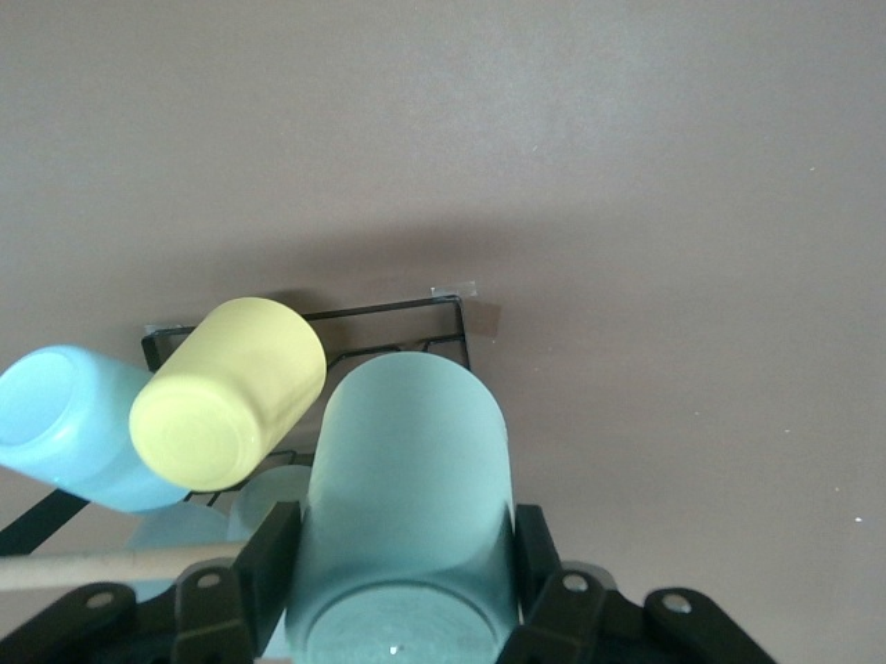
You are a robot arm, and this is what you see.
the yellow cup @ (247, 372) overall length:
100 millimetres.
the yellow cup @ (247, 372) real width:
62 millimetres.
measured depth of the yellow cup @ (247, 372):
237 millimetres.
